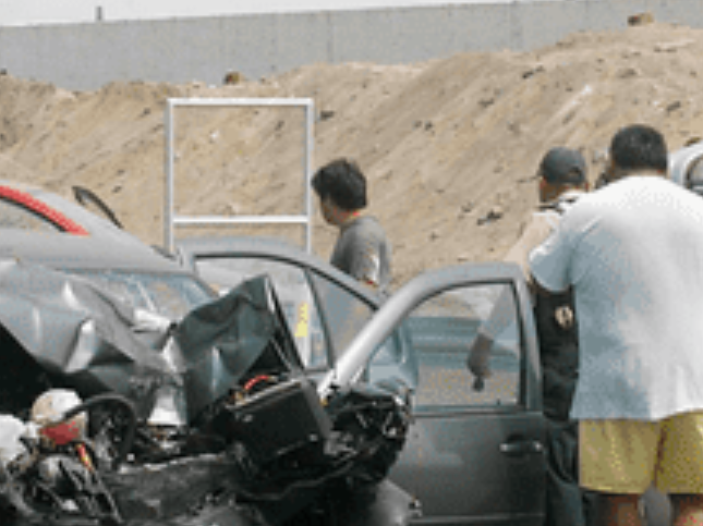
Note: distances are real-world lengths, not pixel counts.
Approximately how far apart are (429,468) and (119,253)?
1521 mm

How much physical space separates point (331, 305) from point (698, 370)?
2860mm

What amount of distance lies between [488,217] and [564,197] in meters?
29.5

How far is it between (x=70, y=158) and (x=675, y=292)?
48243 millimetres

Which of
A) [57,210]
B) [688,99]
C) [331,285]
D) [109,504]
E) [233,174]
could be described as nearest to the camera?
[109,504]

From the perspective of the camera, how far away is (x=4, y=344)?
935 cm

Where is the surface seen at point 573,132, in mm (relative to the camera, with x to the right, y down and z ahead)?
(3591, -2115, 42969)

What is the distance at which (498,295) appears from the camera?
10149mm

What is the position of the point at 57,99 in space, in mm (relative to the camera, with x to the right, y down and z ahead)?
(-6632, -3703, 60894)

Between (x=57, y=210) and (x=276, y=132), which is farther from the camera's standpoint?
(x=276, y=132)

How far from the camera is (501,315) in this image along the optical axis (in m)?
10.1

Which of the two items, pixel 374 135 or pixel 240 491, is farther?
pixel 374 135

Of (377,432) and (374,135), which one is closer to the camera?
(377,432)

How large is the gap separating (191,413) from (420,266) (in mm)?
29872

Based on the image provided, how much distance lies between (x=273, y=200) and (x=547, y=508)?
132ft

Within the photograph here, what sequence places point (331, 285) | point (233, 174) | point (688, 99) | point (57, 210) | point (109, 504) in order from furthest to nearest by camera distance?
point (233, 174) → point (688, 99) → point (57, 210) → point (331, 285) → point (109, 504)

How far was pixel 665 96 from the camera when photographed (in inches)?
1663

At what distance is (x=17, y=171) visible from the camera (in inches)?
2195

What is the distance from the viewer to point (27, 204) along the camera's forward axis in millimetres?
18304

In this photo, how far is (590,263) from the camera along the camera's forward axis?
31.8ft

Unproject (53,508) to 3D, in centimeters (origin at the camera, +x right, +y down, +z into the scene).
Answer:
(-92, 76, 840)

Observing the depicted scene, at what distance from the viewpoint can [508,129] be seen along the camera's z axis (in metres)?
44.3

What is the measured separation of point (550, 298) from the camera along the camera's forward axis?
10399 millimetres
